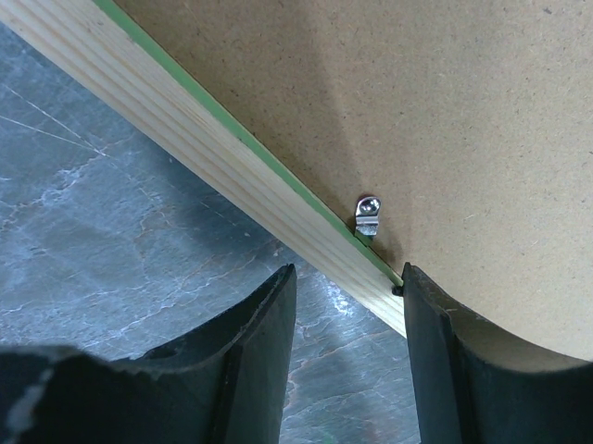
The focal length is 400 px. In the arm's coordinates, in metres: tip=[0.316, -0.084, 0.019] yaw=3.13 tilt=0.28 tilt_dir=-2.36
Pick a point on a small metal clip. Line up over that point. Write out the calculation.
Small metal clip: pixel (369, 205)
Spot straight below the gripper: (349, 273)
Offset right in the image ≈ 0.007 m
Offset up in the image ≈ 0.029 m
Image right, in the arm's axes = (cos(yaw), sin(yaw)) = (cos(3.13), sin(3.13)) = (-1.000, 0.012)
Image up, in the arm's axes = (-sin(yaw), cos(yaw)) = (-0.012, -1.000)
Move = offset right × image right + offset up × image up = 0.007 × (-1.000, 0.012) + 0.029 × (-0.012, -1.000) = (-0.007, -0.029) m
New position = tip + move = (0.316, -0.084) + (-0.007, -0.029) = (0.309, -0.113) m
Length of the move = √((-0.007)² + (-0.029)²) = 0.030 m
Already lined up (within 0.02 m)? 0.030 ≥ 0.02, so no
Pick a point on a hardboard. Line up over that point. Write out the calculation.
Hardboard: pixel (532, 119)
Spot straight below the gripper: (349, 273)
Offset right in the image ≈ 0.058 m
Offset up in the image ≈ 0.056 m
Image right, in the arm's axes = (cos(yaw), sin(yaw)) = (cos(3.13), sin(3.13)) = (-1.000, 0.012)
Image up, in the arm's axes = (-sin(yaw), cos(yaw)) = (-0.012, -1.000)
Move = offset right × image right + offset up × image up = 0.058 × (-1.000, 0.012) + 0.056 × (-0.012, -1.000) = (-0.059, -0.055) m
New position = tip + move = (0.316, -0.084) + (-0.059, -0.055) = (0.257, -0.139) m
Length of the move = √((-0.059)² + (-0.055)²) = 0.081 m
Already lined up (within 0.02 m)? 0.081 ≥ 0.02, so no
